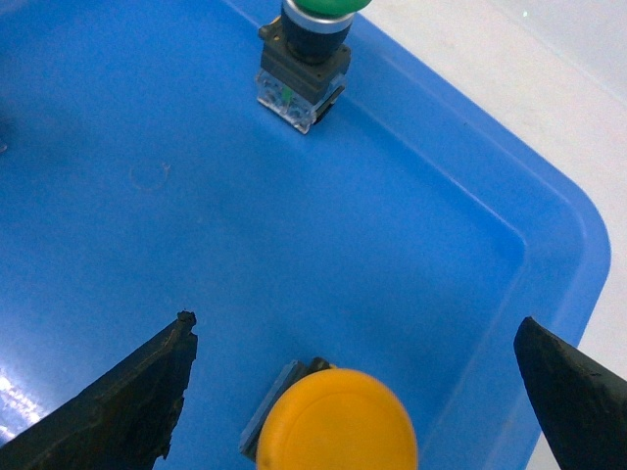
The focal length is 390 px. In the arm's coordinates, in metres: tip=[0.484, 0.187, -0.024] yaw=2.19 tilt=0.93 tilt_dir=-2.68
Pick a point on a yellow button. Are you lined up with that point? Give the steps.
Yellow button: at (338, 423)
Spot straight below the gripper: (308, 358)
Gap right in the picture: about -0.006 m (measured parallel to the ground, though from here the point appears right of the landing spot)
Gap up in the picture: about -0.022 m
Picture right, in the arm's axes = (cos(yaw), sin(yaw)) = (cos(2.19), sin(2.19)) = (-0.580, 0.814)
Picture up, in the arm's axes = (-sin(yaw), cos(yaw)) = (-0.814, -0.580)
Move = gap right * picture right + gap up * picture up = -0.006 * (-0.580, 0.814) + (-0.022) * (-0.814, -0.580) = (0.021, 0.008) m
Target = tip + move = (0.484, 0.187) + (0.021, 0.008) = (0.505, 0.195) m
Distance to move = sqrt(0.021^2 + 0.008^2) = 0.022 m
Lined up (within 0.02 m)? 0.022 >= 0.02, so no
